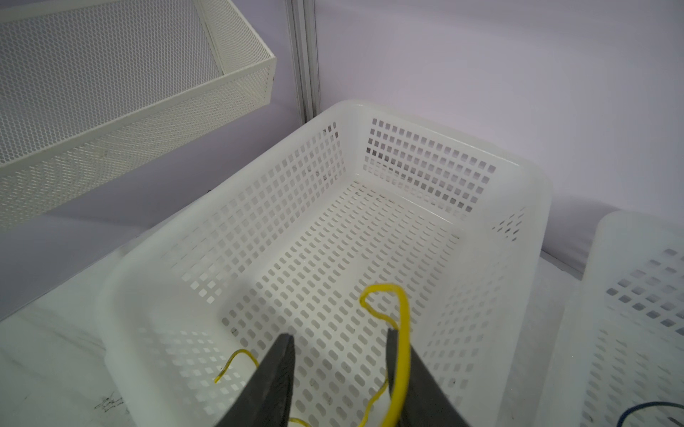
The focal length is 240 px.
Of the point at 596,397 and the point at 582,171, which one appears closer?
the point at 596,397

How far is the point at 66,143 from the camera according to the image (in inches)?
6.00

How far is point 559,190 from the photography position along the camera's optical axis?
276 millimetres

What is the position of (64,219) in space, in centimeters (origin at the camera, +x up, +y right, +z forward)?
(-1.5, -34.7, 30.5)

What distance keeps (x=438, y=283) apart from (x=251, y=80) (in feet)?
0.922

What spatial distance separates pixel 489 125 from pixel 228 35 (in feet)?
1.044

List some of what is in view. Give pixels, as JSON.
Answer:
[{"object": "yellow cable", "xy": [403, 321]}]

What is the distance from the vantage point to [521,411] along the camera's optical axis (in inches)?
8.39

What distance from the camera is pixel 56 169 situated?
162 millimetres

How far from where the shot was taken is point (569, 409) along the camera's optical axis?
131mm

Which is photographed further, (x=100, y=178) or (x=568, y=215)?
(x=568, y=215)

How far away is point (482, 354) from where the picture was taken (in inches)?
5.96

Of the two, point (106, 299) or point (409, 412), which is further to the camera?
point (106, 299)

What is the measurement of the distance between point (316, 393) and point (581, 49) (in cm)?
37.2

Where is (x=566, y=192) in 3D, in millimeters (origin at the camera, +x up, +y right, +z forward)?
(15, 261, 273)

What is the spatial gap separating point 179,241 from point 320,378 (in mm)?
175

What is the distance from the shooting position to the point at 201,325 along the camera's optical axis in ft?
0.789

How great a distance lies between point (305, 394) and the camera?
219mm
